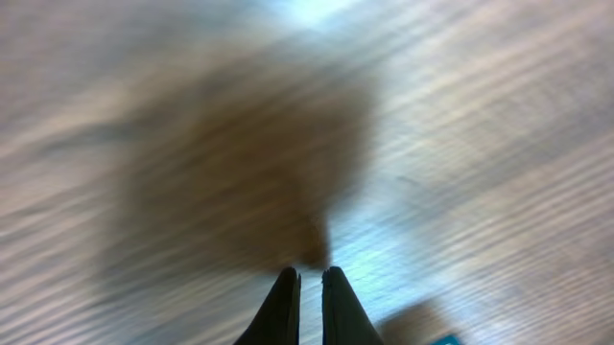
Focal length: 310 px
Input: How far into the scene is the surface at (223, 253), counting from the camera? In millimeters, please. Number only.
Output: 100
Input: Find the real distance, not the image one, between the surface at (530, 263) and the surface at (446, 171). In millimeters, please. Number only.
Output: 50
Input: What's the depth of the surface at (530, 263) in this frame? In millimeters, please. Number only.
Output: 109
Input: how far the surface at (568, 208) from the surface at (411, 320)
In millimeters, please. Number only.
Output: 66
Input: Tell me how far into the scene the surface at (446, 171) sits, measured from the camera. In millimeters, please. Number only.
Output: 97
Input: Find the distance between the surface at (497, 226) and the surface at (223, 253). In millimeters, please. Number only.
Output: 92
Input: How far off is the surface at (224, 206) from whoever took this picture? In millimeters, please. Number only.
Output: 96
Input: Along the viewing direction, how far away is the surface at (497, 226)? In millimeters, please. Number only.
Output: 104
